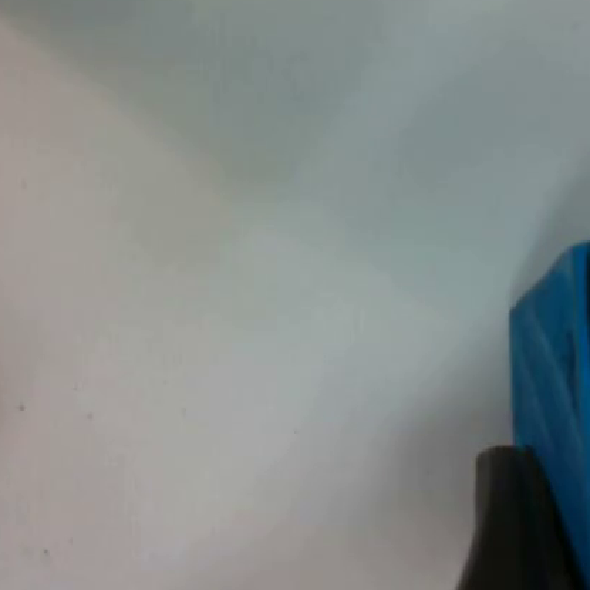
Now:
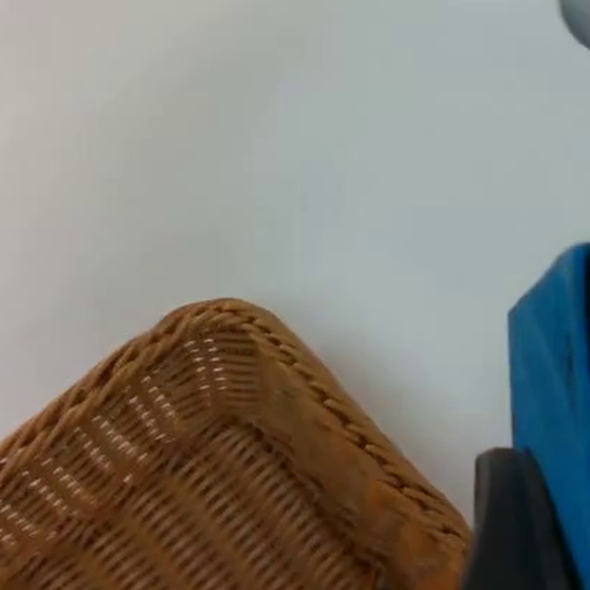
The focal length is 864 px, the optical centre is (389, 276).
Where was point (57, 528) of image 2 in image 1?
out of view
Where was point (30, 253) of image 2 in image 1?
out of view
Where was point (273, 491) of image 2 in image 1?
out of view
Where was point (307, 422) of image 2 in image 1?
out of view
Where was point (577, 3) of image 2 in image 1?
out of view
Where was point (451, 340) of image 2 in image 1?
out of view
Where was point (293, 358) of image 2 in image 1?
out of view
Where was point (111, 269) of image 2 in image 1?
out of view
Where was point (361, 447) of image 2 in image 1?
out of view
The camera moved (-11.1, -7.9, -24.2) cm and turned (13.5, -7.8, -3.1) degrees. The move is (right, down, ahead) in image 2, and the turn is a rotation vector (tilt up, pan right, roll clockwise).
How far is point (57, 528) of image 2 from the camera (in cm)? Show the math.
In image 1: out of view, so can't triangulate
Estimated depth ≈ 38.0 cm
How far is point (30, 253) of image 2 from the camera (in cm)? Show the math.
In image 1: out of view, so can't triangulate
Estimated depth ≈ 46.5 cm
